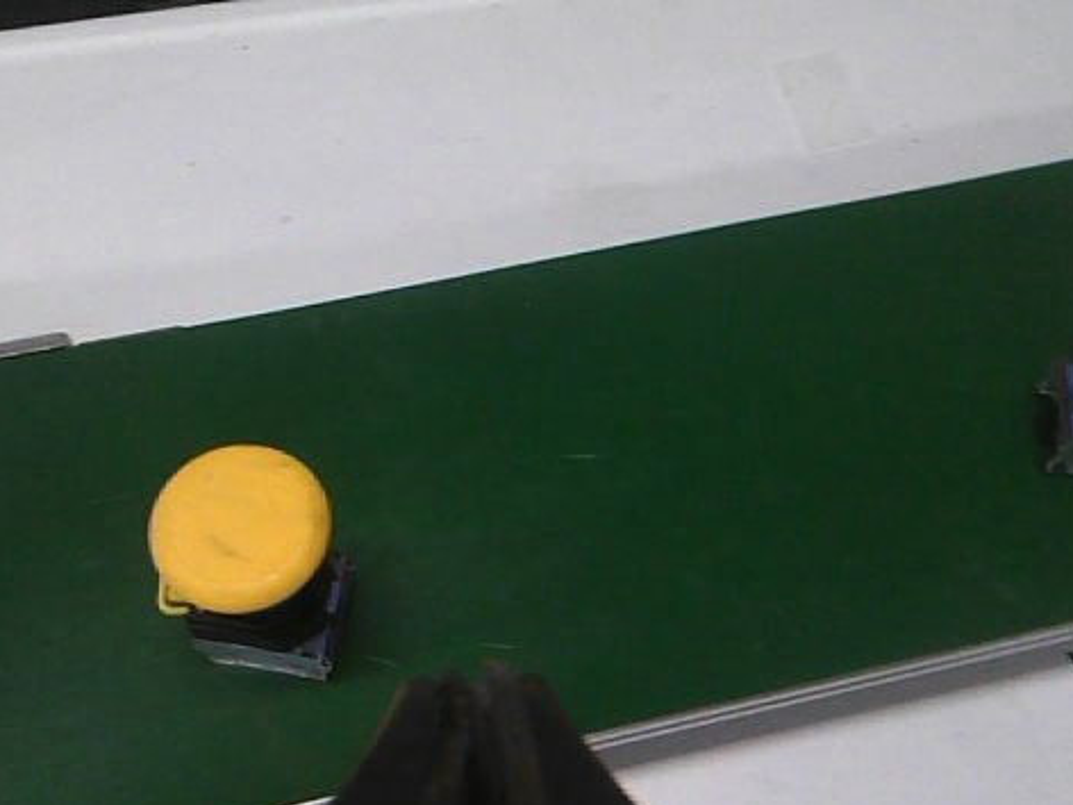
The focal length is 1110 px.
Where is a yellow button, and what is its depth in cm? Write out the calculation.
Position in the image: (244, 512)
Opposite edges: (151, 529), (330, 529)
Size in the image = 330 - 151 = 179 px
Actual size: about 3.9 cm
Distance = focal length * actual size / size in the image = 1110 * 3.9 / 179 = 24.2 cm
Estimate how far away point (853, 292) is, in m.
0.34
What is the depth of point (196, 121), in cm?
45.1
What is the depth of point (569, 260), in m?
0.35
